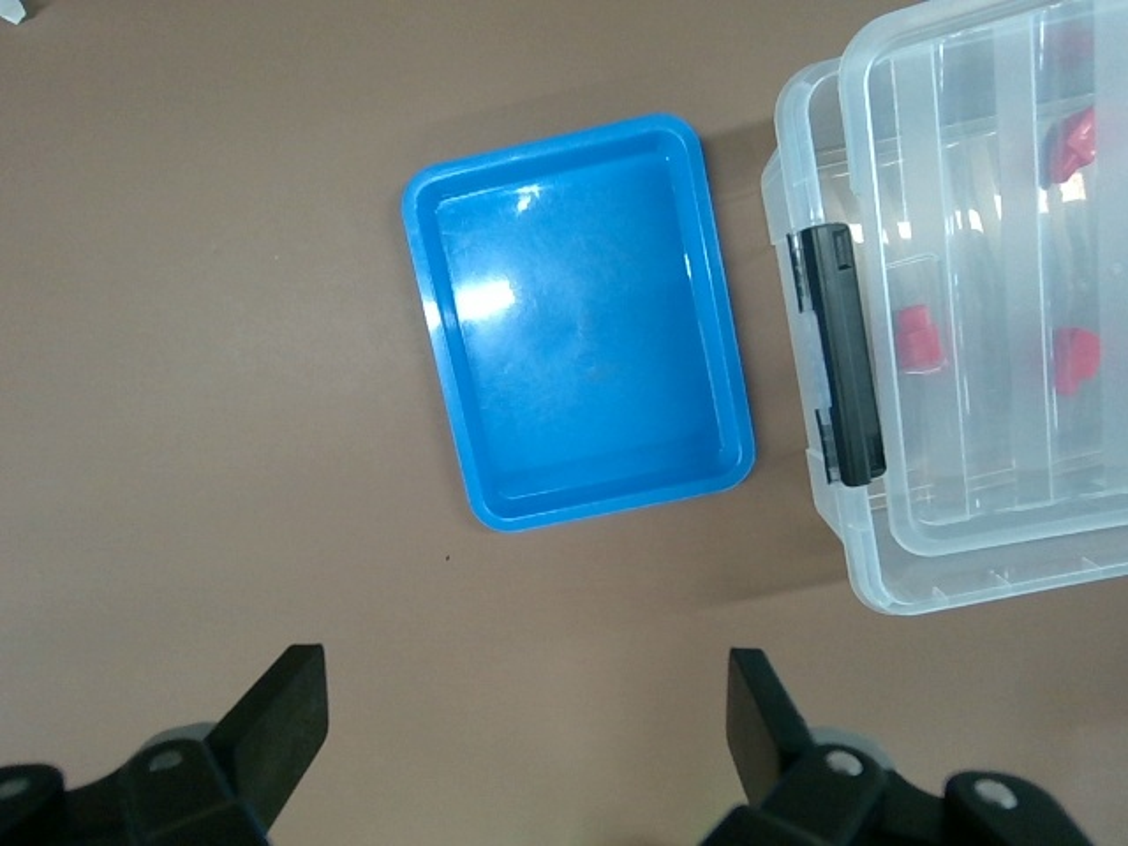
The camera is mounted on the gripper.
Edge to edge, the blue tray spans 26.6 cm.
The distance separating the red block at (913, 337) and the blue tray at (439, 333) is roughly 42.8 cm.
